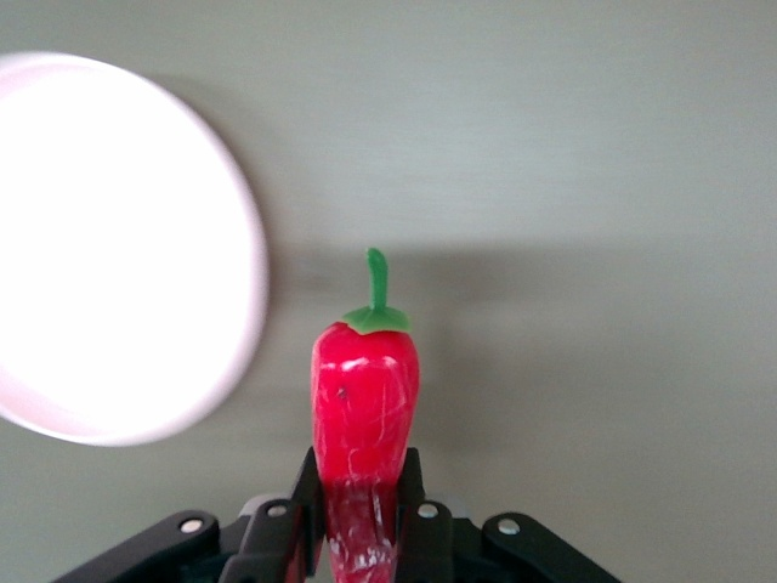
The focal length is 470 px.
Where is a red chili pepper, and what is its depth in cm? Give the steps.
Pixel: (366, 358)
Opposite edges: (313, 415), (412, 415)
Size in the image = 412 − 313 = 99 px
Physical size ≈ 2.6 cm
Depth = focal length × physical size / size in the image = 470 × 2.6 / 99 = 12.3 cm
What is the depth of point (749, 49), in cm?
20.9
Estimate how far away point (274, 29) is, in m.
0.233
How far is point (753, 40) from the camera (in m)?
0.208
